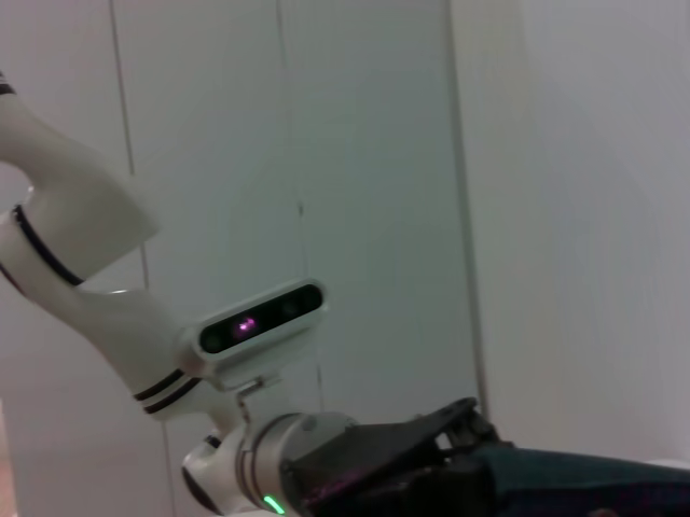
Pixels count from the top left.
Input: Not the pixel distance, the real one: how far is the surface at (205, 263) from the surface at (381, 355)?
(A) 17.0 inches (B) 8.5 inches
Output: A
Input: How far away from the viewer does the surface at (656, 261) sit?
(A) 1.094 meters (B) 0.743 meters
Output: B
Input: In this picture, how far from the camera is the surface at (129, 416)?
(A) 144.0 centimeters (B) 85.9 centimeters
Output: A
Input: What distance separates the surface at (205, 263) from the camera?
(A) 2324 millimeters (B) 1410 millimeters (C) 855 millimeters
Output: B
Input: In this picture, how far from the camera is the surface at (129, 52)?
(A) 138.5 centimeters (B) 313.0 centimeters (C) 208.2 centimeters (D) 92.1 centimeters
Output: A
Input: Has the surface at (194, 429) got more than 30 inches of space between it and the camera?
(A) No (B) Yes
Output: B
